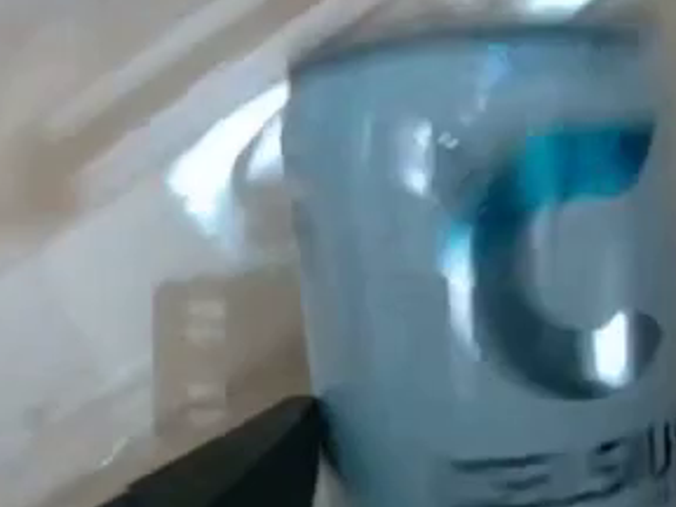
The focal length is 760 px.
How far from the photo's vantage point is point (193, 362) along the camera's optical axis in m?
0.151

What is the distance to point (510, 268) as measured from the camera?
0.299 ft

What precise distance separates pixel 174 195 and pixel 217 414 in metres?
0.043

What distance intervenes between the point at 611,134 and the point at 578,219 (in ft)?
0.037

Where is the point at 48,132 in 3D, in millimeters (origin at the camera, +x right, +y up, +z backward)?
(-52, 22, -149)

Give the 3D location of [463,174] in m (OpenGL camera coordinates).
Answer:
(0.015, 0.009, -0.091)

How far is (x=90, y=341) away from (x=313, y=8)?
0.075 meters

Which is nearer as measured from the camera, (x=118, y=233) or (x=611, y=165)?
(x=611, y=165)

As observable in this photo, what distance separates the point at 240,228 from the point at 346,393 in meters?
0.055

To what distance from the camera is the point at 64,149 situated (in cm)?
15.0

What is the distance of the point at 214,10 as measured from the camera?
0.479ft

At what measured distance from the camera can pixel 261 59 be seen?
0.146 metres

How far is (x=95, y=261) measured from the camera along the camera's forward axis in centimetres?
15.1

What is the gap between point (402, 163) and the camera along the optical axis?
94 mm

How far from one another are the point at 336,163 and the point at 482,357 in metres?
0.031

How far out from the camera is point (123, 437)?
0.153 metres

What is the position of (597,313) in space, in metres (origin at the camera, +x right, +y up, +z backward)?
(0.032, -0.007, -0.091)

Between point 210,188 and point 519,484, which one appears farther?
point 210,188

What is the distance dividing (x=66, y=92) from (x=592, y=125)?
0.099 m

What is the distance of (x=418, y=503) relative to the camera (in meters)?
0.096

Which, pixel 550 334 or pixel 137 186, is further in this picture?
pixel 137 186
